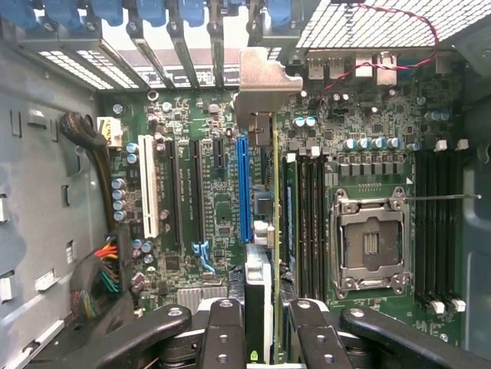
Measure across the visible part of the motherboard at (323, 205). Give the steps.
Physical span: about 32.3 cm
Opposite edges: (113, 205), (460, 205)
Span in the image = 460 - 113 = 347 px
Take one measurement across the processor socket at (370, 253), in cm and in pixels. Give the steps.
Physical span: about 8.5 cm
Opposite edges: (369, 199), (371, 288)
Span in the image = sqrt((371 - 369)^2 + (288 - 199)^2) = 89 px
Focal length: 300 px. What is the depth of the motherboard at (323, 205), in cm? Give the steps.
Depth = focal length * physical span / span in the image = 300 * 32.3 / 347 = 27.9 cm
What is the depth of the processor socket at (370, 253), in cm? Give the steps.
Depth = focal length * physical span / span in the image = 300 * 8.5 / 89 = 28.7 cm
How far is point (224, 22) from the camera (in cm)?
15.7
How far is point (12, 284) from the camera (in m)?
0.152
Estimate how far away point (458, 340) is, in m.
0.298
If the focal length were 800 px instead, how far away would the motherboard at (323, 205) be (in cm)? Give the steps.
Depth = focal length * physical span / span in the image = 800 * 32.3 / 347 = 74.5 cm
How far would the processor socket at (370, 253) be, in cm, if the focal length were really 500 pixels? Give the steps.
Depth = focal length * physical span / span in the image = 500 * 8.5 / 89 = 47.8 cm
